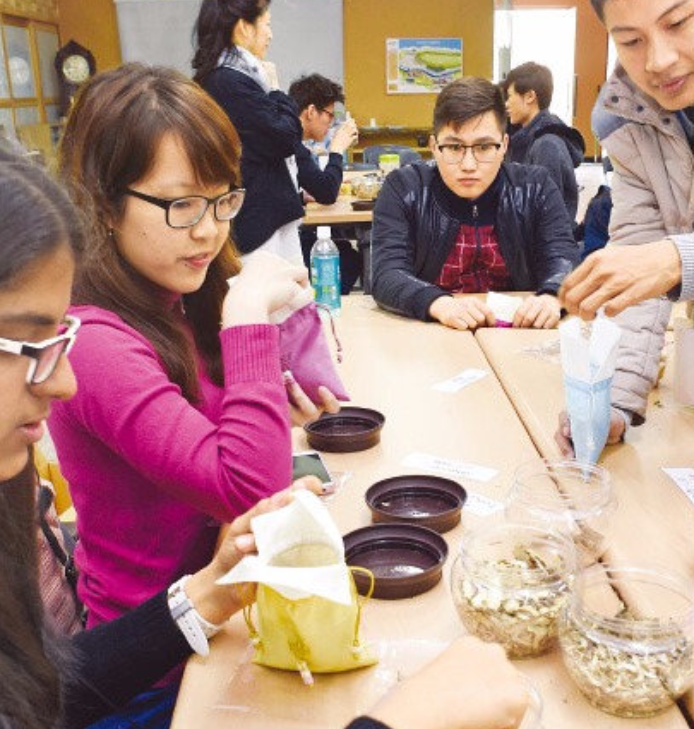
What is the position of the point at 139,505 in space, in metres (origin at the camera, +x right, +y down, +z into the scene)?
(-0.33, 0.22, 1.33)

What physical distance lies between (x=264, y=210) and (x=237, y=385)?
2549 mm

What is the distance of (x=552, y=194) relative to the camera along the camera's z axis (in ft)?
9.29

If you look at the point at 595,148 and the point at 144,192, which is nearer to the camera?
the point at 144,192

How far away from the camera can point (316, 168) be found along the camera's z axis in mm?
4417

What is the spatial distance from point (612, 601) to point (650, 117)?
0.98 m

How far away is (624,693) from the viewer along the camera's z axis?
2.83 ft

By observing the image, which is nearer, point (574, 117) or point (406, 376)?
point (406, 376)

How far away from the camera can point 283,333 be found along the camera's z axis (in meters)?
1.59

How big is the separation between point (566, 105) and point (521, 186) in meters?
7.22

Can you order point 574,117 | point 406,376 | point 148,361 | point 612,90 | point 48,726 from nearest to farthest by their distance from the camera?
1. point 48,726
2. point 148,361
3. point 612,90
4. point 406,376
5. point 574,117

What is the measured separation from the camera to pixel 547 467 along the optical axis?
1.35 m

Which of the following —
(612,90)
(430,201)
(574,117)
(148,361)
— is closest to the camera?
(148,361)

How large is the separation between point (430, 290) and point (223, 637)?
5.53ft

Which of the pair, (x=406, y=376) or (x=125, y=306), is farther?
(x=406, y=376)

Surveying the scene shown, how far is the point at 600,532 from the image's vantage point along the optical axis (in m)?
1.18

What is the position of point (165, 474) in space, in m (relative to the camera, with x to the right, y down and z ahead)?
(-0.27, 0.16, 1.22)

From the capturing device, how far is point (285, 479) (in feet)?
4.21

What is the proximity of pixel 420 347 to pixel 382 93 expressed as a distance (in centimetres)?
713

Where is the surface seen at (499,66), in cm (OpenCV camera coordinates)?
(161, -314, 870)

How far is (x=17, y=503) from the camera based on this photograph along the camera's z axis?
998 millimetres

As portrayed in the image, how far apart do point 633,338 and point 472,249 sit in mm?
1256

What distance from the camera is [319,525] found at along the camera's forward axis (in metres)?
0.96
